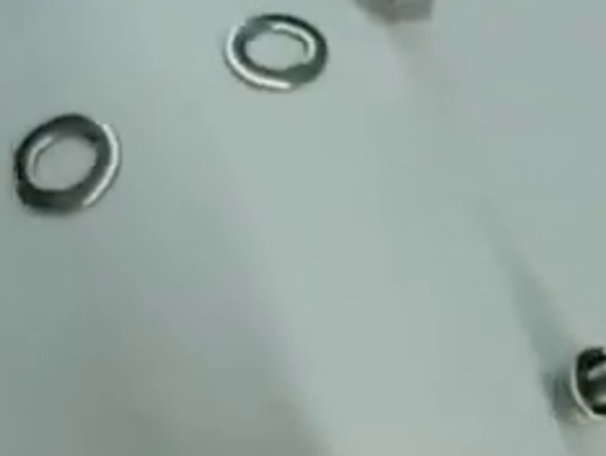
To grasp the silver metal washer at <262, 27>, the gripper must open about 4 centimetres.
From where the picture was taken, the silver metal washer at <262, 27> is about 19 centimetres away.
